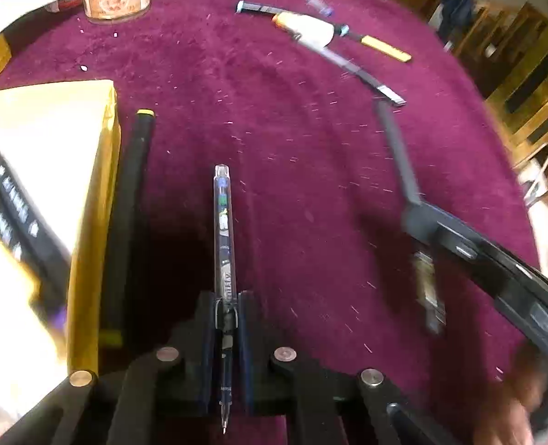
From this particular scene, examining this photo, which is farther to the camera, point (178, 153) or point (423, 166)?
point (423, 166)

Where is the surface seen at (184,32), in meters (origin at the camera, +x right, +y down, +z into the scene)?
(-0.080, -0.190, 0.225)

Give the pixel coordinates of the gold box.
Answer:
(96, 210)

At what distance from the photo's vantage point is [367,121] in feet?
0.775

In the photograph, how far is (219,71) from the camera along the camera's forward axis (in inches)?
8.24

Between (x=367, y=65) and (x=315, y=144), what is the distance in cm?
17.9

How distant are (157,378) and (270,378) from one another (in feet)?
0.102

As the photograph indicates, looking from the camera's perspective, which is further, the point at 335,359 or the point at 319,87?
the point at 319,87

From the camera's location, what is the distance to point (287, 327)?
0.465 feet

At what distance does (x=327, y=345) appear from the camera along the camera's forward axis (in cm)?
14.4

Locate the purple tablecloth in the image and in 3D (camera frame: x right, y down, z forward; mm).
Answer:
(285, 132), at (9, -65, 198)

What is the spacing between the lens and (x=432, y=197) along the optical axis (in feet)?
0.732

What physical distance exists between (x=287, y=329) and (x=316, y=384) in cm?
7.7

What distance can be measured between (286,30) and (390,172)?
0.672 feet

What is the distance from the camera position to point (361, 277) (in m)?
0.167

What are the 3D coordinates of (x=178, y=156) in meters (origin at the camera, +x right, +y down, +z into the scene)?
(-0.058, -0.041, 0.164)

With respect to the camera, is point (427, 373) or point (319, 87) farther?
point (319, 87)

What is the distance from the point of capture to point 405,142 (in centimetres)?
24.2

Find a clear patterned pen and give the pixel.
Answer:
(224, 242)

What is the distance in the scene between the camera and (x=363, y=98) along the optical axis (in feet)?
0.826
